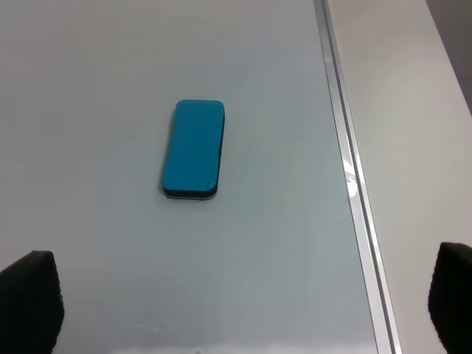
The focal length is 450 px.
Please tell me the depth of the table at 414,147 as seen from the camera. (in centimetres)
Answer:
about 46.0 cm
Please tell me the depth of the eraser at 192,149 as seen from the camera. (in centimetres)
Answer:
about 42.8 cm
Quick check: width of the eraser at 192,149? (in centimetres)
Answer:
about 5.2 cm
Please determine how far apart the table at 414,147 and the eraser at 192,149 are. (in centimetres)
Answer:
about 22.4 cm
